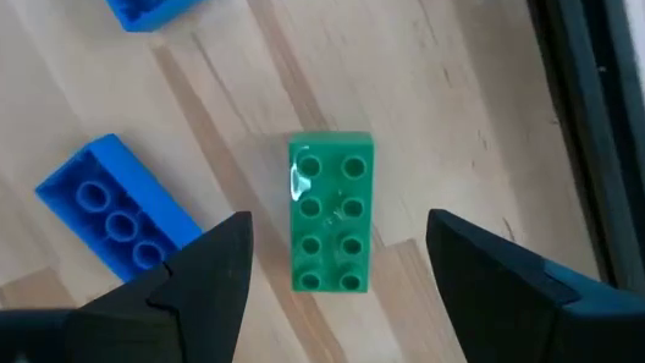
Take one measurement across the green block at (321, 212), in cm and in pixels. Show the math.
Physical size: about 3.1 cm
Edges: (290, 212), (371, 212)
Size in pixels = 371 - 290 = 81 px
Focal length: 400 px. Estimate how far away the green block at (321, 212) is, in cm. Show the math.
Distance = focal length * physical size / size in pixels = 400 * 3.1 / 81 = 15.3 cm
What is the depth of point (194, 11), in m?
0.150
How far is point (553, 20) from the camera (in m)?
0.142
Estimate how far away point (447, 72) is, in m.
0.152
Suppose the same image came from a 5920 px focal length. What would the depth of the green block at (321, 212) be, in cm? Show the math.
Distance = focal length * physical size / size in pixels = 5920 * 3.1 / 81 = 226.6 cm
